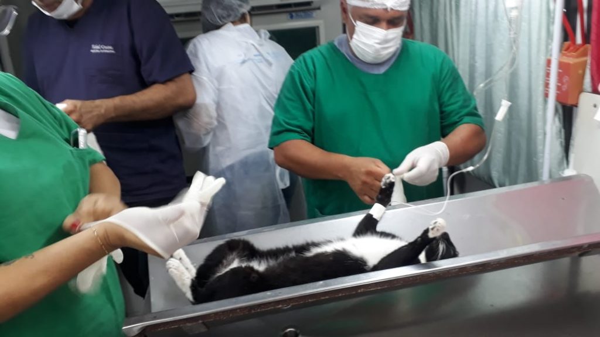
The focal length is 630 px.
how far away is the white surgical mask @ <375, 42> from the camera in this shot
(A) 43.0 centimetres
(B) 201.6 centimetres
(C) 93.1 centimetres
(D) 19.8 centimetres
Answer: B
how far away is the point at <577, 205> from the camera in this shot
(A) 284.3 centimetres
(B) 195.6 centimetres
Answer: B
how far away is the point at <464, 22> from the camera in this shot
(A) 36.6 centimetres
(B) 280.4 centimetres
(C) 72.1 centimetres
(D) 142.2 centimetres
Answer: B
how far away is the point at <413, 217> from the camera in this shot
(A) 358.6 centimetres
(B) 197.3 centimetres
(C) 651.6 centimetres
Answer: B
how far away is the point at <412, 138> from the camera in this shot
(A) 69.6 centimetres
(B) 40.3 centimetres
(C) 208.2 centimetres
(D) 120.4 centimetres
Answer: C
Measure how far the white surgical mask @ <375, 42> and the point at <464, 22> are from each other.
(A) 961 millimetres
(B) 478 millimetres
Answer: A
